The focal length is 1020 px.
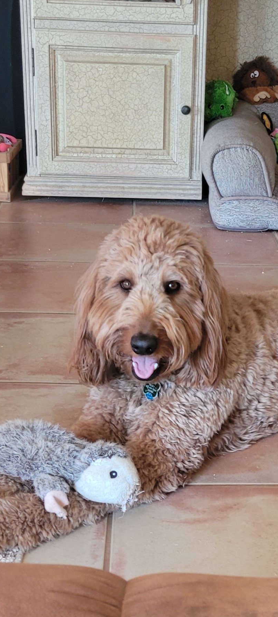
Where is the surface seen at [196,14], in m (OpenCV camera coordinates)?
(0.23, -1.17, 4.22)

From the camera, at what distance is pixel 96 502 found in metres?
2.09

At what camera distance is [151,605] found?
3.36 feet

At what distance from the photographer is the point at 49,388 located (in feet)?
8.78

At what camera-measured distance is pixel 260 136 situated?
431cm

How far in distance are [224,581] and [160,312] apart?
1.01m

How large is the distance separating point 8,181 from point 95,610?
353 centimetres

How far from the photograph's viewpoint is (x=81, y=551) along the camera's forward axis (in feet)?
6.52

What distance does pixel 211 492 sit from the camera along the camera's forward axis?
222 centimetres

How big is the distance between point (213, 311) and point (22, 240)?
6.20ft

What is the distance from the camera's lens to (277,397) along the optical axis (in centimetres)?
240

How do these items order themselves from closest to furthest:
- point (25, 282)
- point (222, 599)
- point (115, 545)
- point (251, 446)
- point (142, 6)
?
point (222, 599) → point (115, 545) → point (251, 446) → point (25, 282) → point (142, 6)

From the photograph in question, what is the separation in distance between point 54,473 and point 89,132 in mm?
2558

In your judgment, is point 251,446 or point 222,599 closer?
point 222,599

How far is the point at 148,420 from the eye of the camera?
221cm

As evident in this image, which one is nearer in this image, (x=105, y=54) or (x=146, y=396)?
(x=146, y=396)

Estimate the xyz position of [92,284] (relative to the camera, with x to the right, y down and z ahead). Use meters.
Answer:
(-0.10, -0.05, 2.13)

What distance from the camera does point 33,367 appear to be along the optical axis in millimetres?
2802

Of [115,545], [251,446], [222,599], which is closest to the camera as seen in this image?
[222,599]

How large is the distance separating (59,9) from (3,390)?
208 centimetres

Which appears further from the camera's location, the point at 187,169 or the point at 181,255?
the point at 187,169

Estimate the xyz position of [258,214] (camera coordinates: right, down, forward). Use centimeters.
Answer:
(48, -37, 410)

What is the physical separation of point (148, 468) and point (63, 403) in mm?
487
